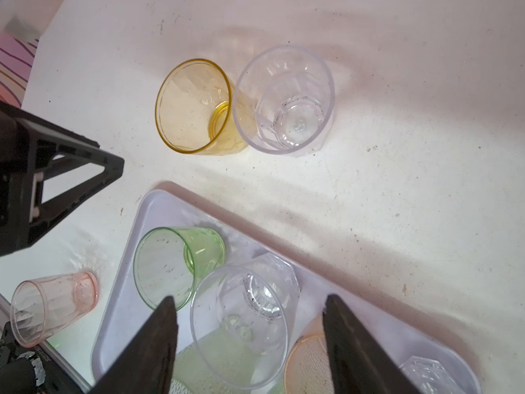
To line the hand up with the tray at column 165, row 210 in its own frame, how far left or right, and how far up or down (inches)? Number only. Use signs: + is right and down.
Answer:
-4.5, 4.8
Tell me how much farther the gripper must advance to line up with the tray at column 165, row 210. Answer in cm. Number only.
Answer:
22.2
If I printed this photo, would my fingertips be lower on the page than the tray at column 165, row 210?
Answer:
yes
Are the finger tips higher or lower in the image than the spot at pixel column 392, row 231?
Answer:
lower
